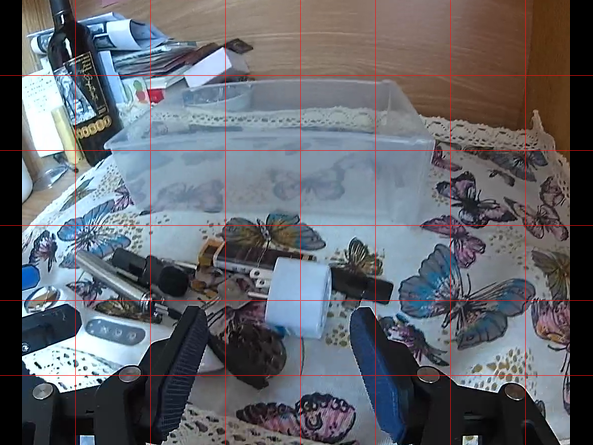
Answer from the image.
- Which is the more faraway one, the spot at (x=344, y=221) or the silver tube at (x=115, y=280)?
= spot at (x=344, y=221)
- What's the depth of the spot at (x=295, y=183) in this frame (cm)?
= 22.7
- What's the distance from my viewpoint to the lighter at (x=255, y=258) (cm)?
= 20.1
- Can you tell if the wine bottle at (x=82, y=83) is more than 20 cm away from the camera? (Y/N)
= Y
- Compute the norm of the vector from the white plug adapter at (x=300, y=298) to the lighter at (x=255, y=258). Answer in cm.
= 5.9
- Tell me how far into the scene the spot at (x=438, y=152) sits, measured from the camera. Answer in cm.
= 32.8
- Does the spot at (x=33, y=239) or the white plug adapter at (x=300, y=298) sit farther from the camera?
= spot at (x=33, y=239)
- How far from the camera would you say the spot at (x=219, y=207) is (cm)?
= 25.2
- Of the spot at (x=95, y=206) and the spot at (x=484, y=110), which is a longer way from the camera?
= spot at (x=484, y=110)
